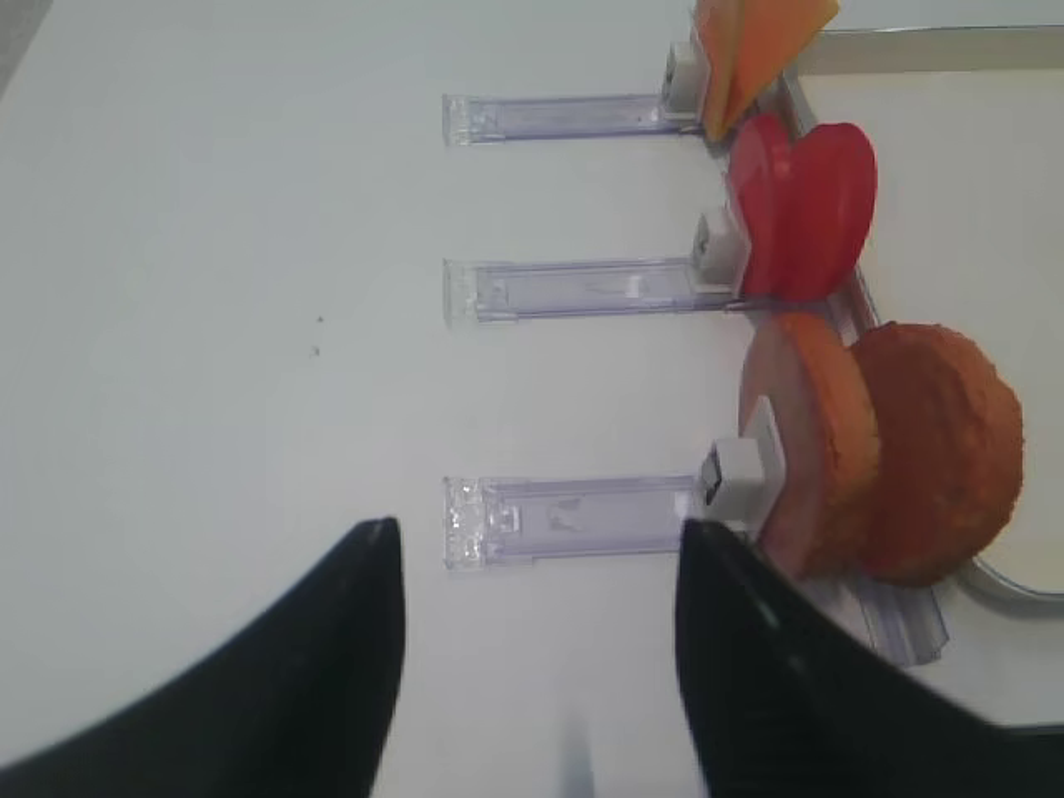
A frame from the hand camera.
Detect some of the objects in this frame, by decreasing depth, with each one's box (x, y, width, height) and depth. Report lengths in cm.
- clear plastic rail: [442, 93, 258, 52], 49.9 cm
- white tray: [776, 27, 288, 575], 48.8 cm
- orange triangular object: [695, 0, 145, 141], 44.3 cm
- clear plastic rail: [444, 258, 326, 66], 41.8 cm
- red heart-shaped object: [728, 115, 150, 186], 35.8 cm
- clear plastic rail: [444, 475, 504, 192], 34.1 cm
- brown round object: [853, 324, 169, 263], 26.5 cm
- brown round object: [740, 313, 139, 266], 26.1 cm

